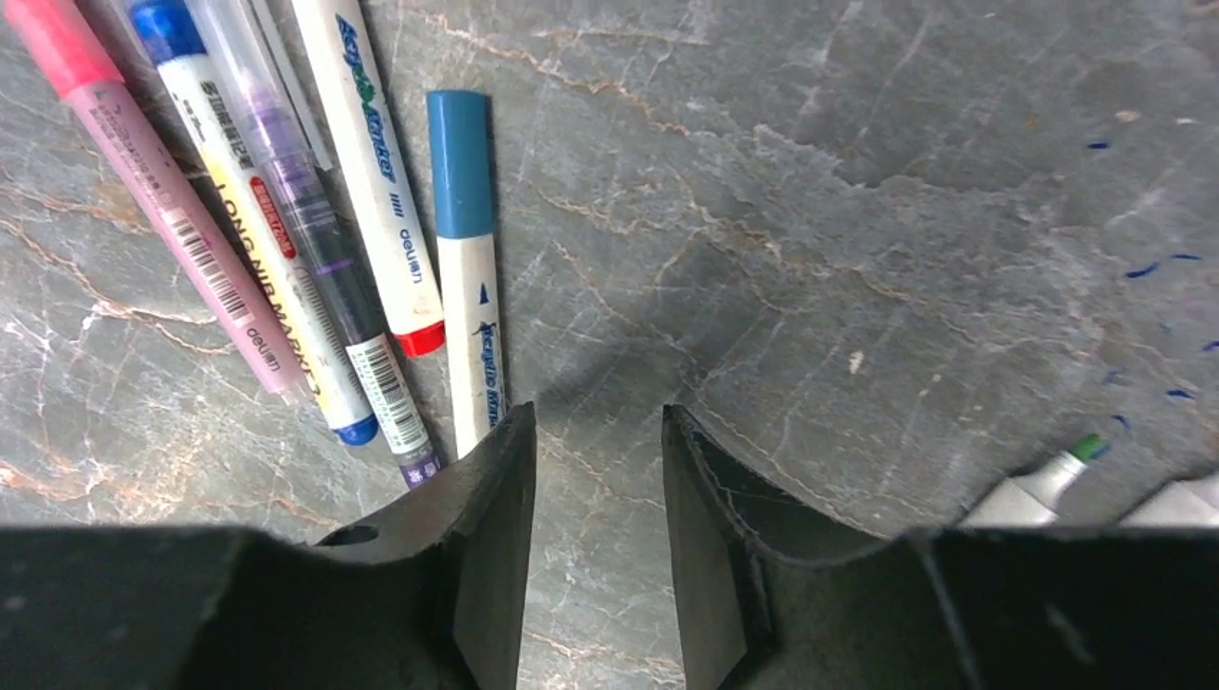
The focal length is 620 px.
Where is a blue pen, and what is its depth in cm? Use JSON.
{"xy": [454, 107], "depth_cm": 12.9}
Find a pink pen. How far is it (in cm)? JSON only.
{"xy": [61, 42], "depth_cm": 12.7}
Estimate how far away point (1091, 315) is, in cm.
14.4
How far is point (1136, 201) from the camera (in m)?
0.135
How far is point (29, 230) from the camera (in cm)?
15.0
